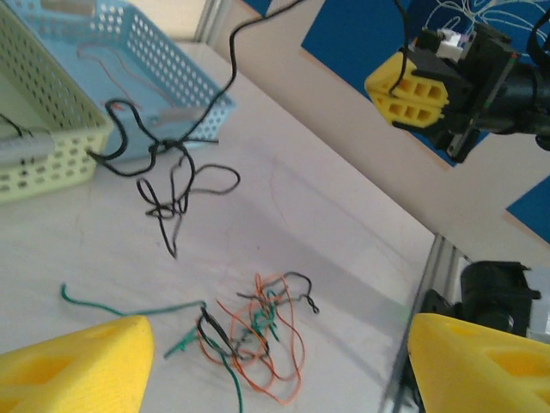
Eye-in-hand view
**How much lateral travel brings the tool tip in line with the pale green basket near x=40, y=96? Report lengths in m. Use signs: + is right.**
-0.282

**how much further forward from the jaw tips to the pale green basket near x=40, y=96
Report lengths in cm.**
34.2

